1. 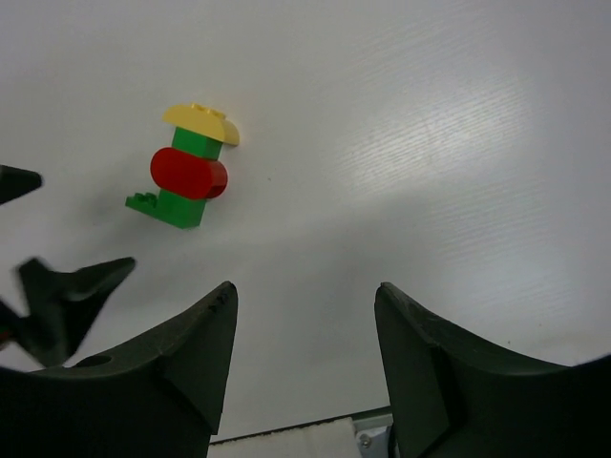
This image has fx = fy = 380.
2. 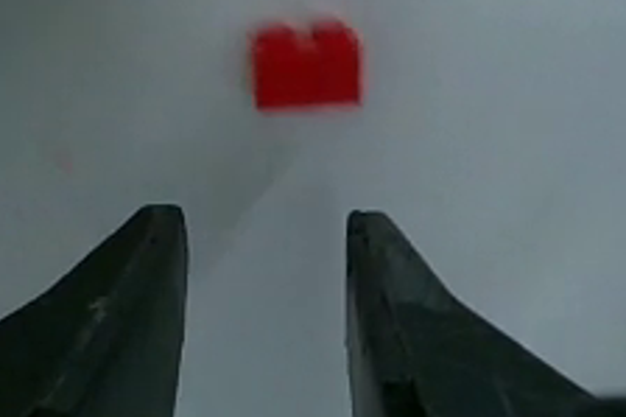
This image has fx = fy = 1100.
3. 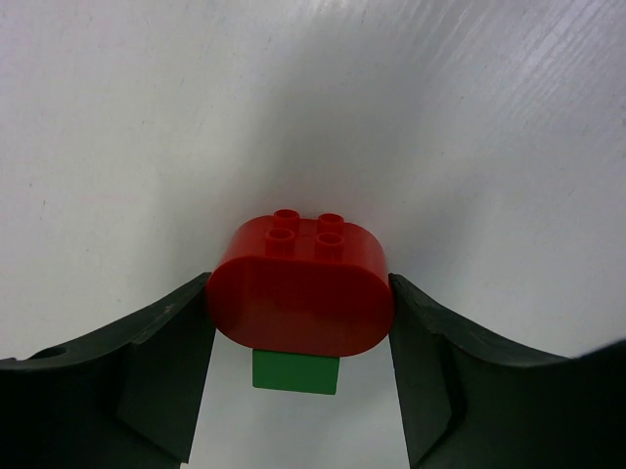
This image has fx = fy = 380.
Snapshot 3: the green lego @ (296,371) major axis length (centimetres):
3.0
